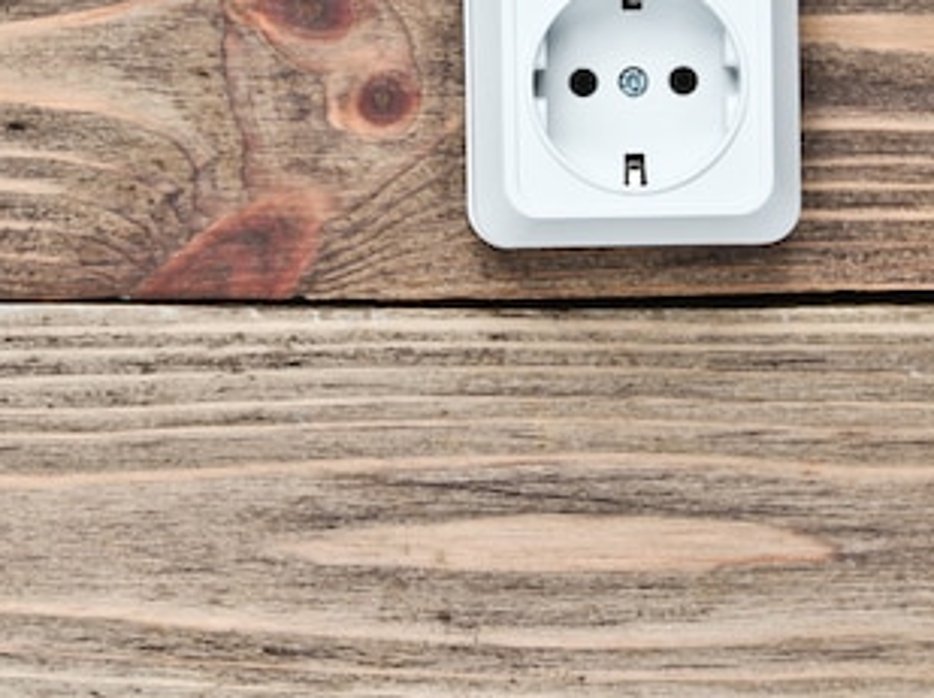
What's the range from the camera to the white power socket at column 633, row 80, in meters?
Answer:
0.612
